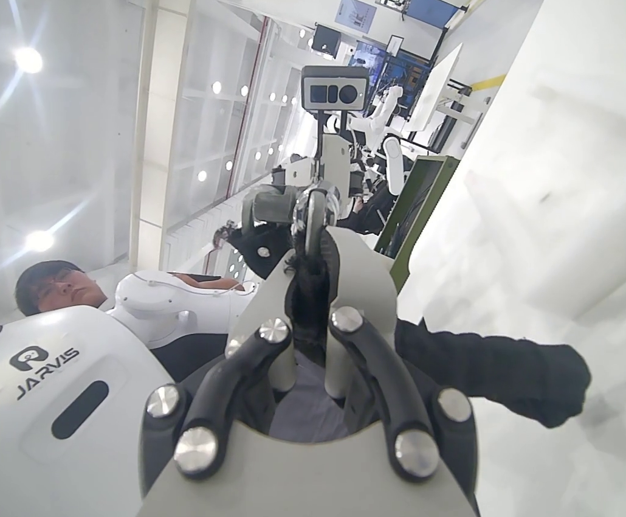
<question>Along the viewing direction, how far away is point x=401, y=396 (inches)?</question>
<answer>2.6</answer>
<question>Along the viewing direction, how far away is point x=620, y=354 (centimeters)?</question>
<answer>18.3</answer>
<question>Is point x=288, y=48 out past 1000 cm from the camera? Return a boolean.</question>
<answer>False</answer>
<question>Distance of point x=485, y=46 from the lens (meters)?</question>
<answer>2.840</answer>
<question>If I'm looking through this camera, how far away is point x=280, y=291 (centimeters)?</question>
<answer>10.4</answer>
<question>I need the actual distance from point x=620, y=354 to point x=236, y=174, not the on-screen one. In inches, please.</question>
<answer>253.7</answer>
